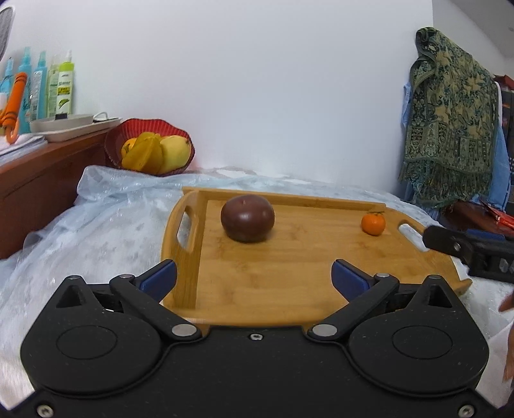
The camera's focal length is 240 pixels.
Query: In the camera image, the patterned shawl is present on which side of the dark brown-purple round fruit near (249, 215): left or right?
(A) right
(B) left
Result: (A) right
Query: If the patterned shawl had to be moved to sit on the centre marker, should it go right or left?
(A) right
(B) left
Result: (B) left
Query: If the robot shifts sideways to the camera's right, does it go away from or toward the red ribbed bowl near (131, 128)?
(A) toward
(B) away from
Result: (B) away from
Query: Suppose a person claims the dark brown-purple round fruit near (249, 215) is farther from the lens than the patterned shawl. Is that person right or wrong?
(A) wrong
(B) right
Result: (A) wrong
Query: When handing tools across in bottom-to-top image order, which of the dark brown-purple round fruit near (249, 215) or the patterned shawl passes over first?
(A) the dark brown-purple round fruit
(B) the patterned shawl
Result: (A) the dark brown-purple round fruit
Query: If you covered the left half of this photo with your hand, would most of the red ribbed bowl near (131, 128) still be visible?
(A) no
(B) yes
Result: (A) no
